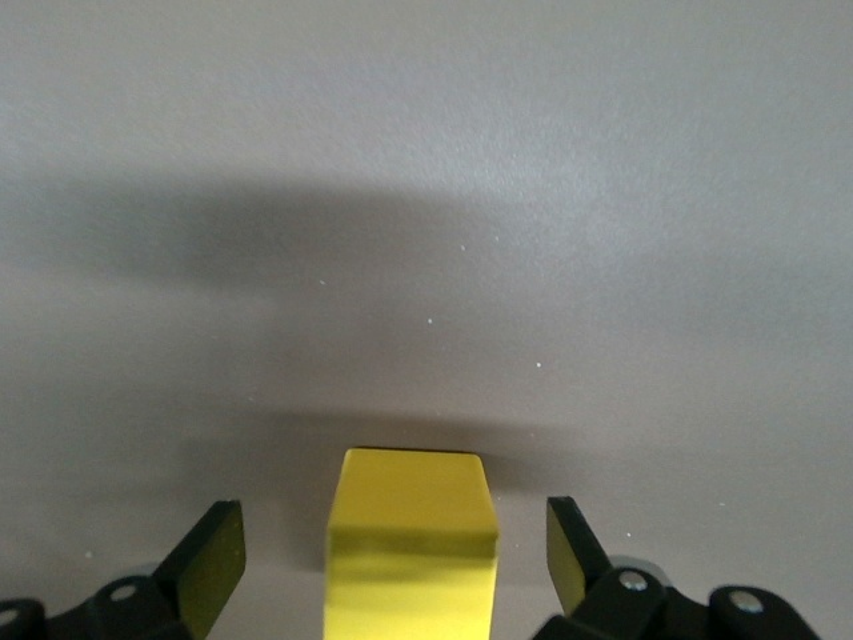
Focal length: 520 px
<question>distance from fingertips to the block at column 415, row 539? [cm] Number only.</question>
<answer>2.0</answer>
